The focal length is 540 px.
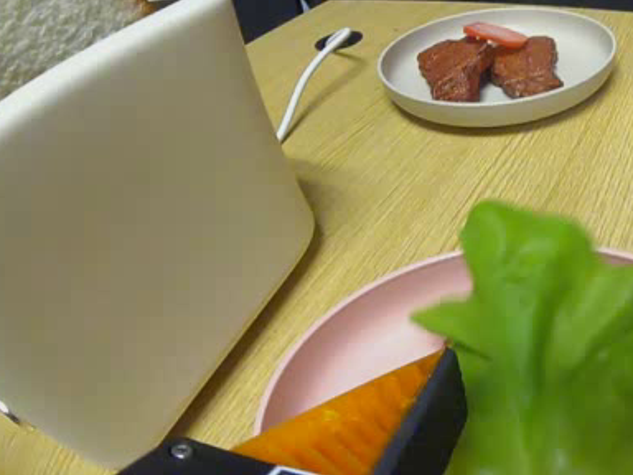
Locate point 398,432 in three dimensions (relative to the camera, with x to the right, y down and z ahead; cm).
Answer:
(1.3, 5.0, 11.5)

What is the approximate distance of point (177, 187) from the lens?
0.226 metres

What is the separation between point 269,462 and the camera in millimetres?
107

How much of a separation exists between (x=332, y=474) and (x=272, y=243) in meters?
0.190

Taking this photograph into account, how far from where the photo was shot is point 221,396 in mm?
270

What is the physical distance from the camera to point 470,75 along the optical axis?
399 millimetres

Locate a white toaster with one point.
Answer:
[91,269]

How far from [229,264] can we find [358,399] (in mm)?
141

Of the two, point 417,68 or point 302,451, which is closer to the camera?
point 302,451

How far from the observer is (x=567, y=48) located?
0.433m

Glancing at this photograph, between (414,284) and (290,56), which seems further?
(290,56)

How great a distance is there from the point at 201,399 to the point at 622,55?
18.66 inches

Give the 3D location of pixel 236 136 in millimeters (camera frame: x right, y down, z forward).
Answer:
(-39, -49, 247)

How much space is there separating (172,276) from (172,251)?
0.012m

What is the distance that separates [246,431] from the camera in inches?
9.79

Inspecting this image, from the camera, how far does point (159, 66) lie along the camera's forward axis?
202 mm

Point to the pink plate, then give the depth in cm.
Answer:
(338,350), 23.7 cm

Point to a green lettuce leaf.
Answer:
(562,416)

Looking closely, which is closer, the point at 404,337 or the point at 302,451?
the point at 302,451

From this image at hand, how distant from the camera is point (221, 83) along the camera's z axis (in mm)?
231
